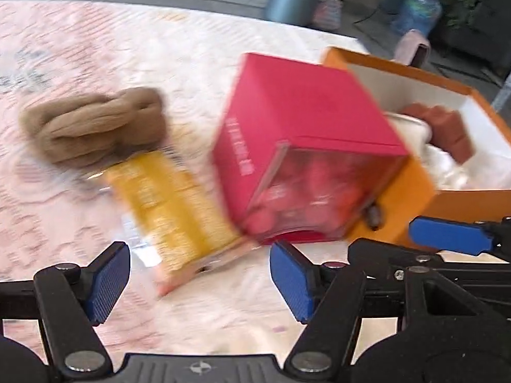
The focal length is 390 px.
The brown plush toy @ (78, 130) would end up on which side, right or left, if the picture were turned through 360°?
(1) right
(2) left
Answer: 2
To spot the brown plush toy near the beginning of an edge-to-edge sweep of the photo, should the sweep begin at the right or left edge?
(1) left
(2) right
Answer: 1
